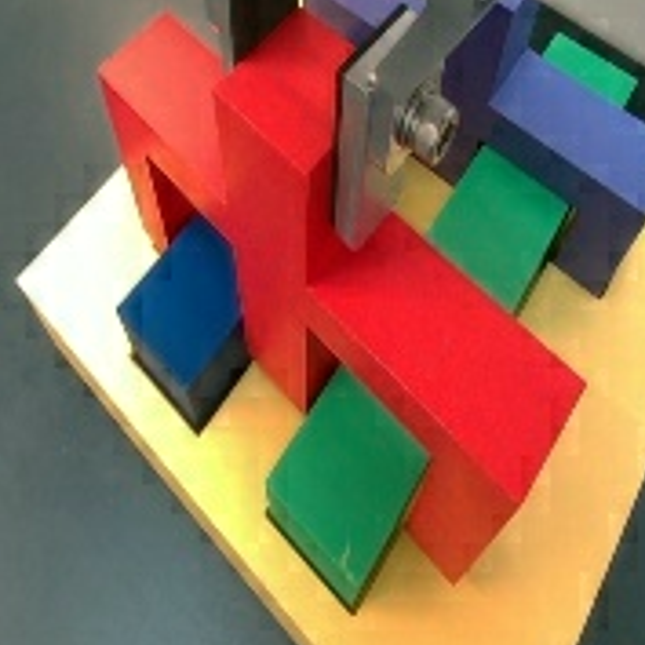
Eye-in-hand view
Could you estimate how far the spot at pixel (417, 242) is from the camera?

The depth is 6.4 in.

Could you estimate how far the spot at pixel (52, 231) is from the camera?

The depth is 12.0 in.

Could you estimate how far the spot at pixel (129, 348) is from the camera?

The depth is 8.8 in.

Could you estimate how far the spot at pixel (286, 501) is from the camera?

The depth is 6.9 in.

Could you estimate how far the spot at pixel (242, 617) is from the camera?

The depth is 9.5 in.

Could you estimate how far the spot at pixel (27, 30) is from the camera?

The depth is 14.2 in.

